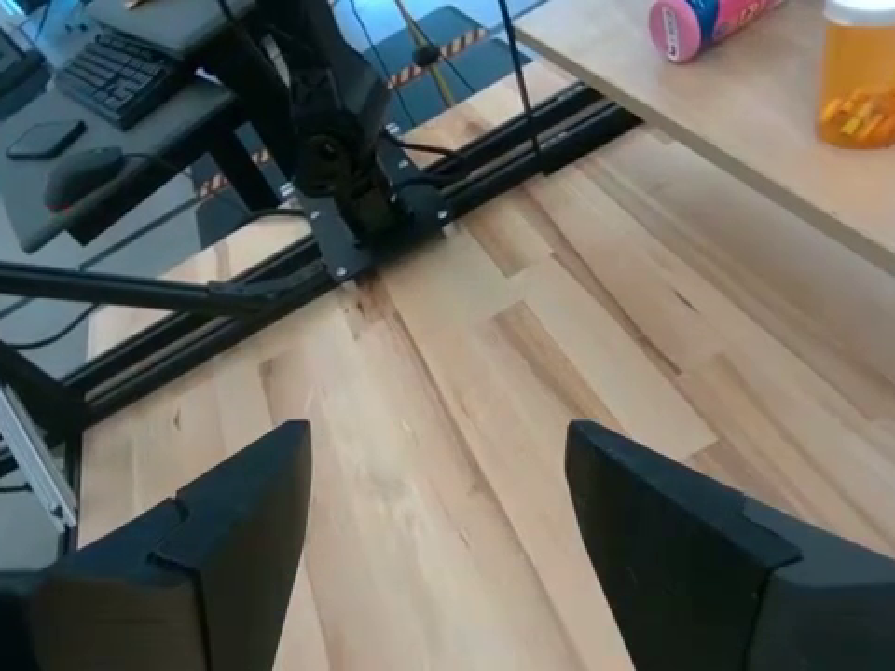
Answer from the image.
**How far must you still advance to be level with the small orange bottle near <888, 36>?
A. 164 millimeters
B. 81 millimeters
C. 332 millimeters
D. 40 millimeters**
A

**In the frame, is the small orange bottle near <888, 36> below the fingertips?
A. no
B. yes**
A

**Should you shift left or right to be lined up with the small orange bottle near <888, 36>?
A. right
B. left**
A

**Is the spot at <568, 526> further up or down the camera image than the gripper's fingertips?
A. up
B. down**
B

